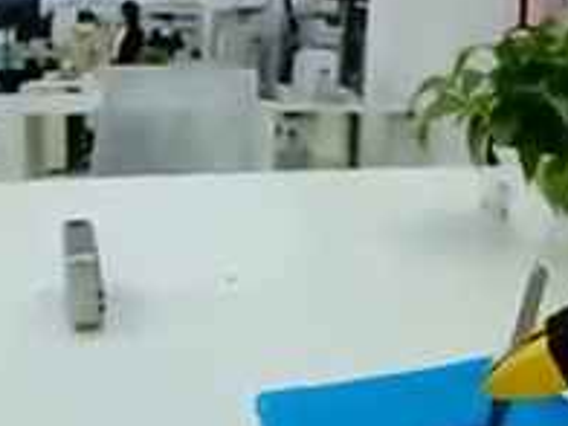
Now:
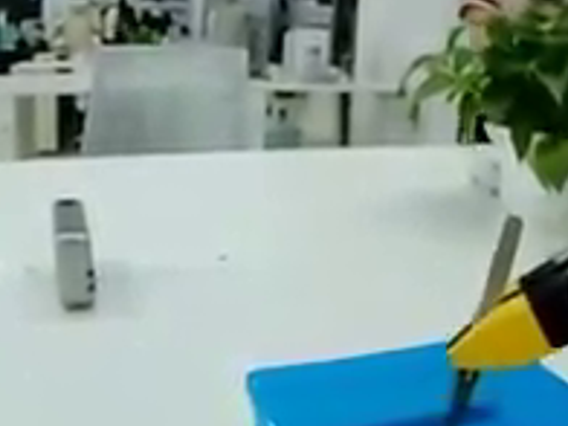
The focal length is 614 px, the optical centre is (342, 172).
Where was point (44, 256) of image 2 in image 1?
[54, 276]
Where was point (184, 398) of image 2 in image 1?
[193, 419]
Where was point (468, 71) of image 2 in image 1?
[476, 93]
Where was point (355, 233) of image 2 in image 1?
[363, 255]
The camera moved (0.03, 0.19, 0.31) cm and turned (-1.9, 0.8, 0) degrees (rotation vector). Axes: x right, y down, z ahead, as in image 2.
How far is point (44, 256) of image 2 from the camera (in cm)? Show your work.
Same point in image 1: (54, 276)
Lens distortion: too large to triangulate
Estimated depth ≈ 59.0 cm
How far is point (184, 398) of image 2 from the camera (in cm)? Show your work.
Same point in image 1: (193, 419)
Lens distortion: too large to triangulate
Estimated depth ≈ 37.4 cm
